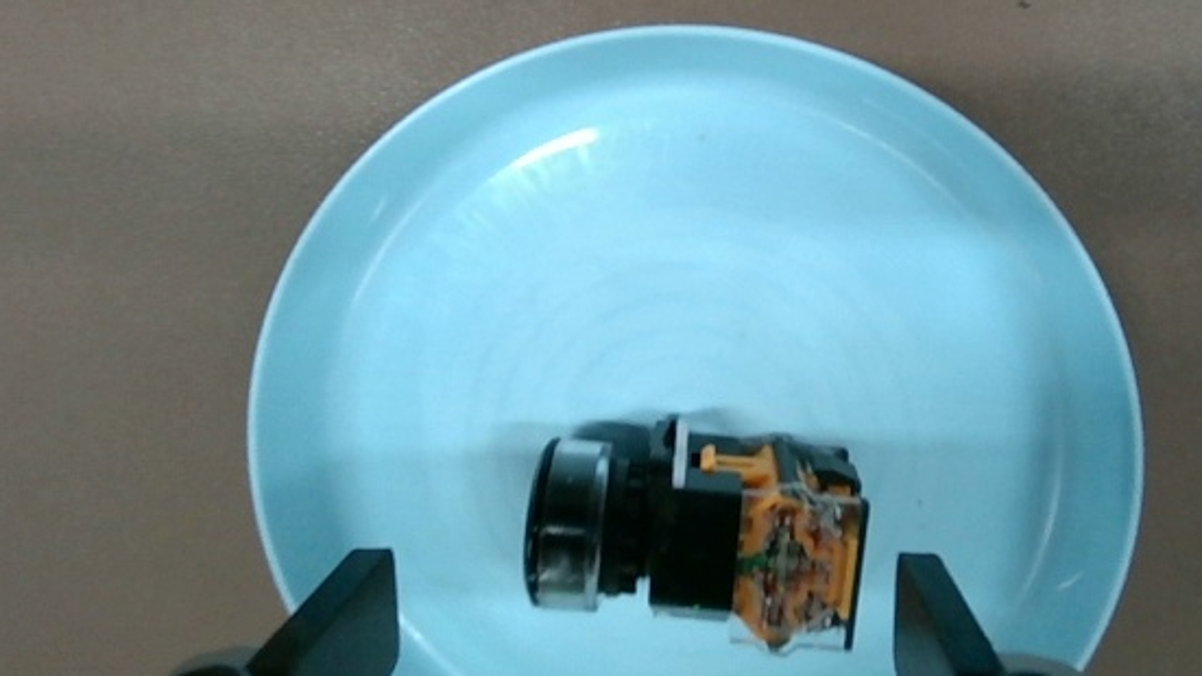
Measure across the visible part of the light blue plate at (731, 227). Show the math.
Real size ≈ 18.3 cm
Edge pixels: (251, 409), (1137, 409)
Apparent size = 1137 - 251 = 886 px
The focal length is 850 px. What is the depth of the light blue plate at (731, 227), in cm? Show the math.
Depth = focal length × real size / apparent size = 850 × 18.3 / 886 = 17.6 cm
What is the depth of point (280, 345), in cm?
17.9
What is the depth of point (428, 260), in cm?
18.5
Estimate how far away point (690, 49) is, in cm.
16.5
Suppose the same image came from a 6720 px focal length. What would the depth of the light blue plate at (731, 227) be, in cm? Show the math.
Depth = focal length × real size / apparent size = 6720 × 18.3 / 886 = 138.8 cm
